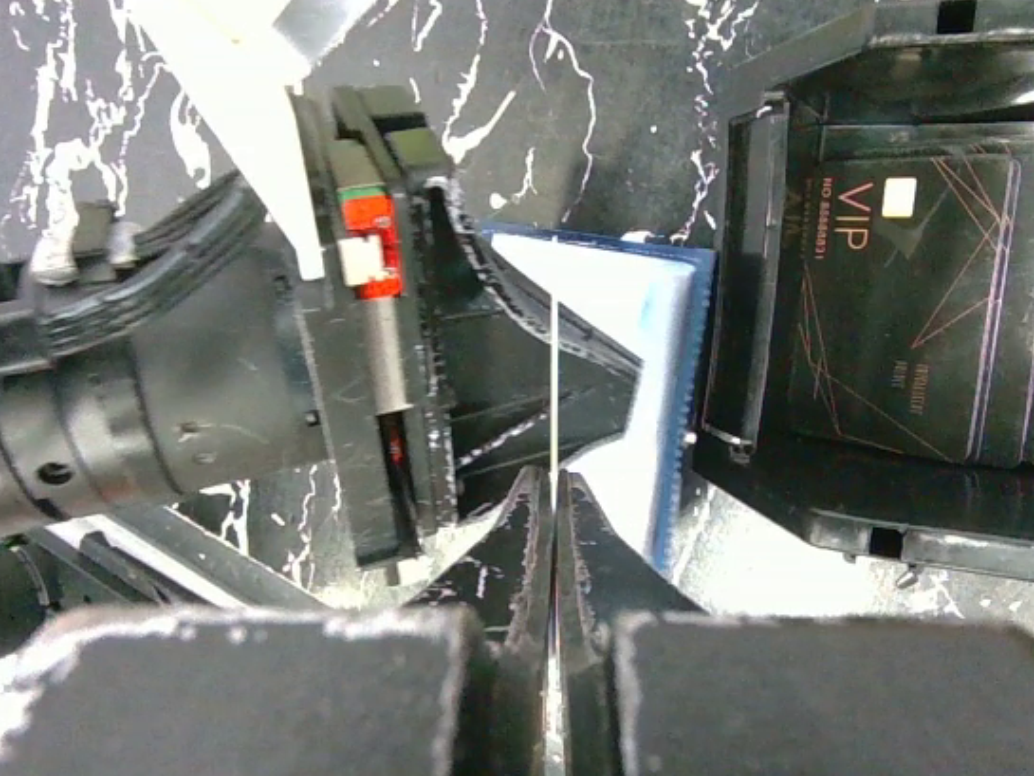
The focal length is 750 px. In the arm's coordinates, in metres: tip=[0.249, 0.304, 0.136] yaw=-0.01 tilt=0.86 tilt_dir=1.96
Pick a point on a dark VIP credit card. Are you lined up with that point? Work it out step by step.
Dark VIP credit card: pixel (905, 238)
Where the gripper would land, going straight down: (704, 421)
Gap right in the image ≈ 0.062 m
Gap up in the image ≈ 0.059 m
Image right, in the arm's axes = (cos(yaw), sin(yaw)) = (cos(-0.01), sin(-0.01)) = (1.000, -0.010)
Image up, in the arm's axes = (-sin(yaw), cos(yaw)) = (0.010, 1.000)
Move = gap right × image right + gap up × image up = 0.062 × (1.000, -0.010) + 0.059 × (0.010, 1.000) = (0.063, 0.058) m
New position = tip + move = (0.249, 0.304) + (0.063, 0.058) = (0.312, 0.362) m
Length of the move = √(0.063² + 0.058²) = 0.086 m
Lined up (within 0.02 m)? 0.086 ≥ 0.02, so no
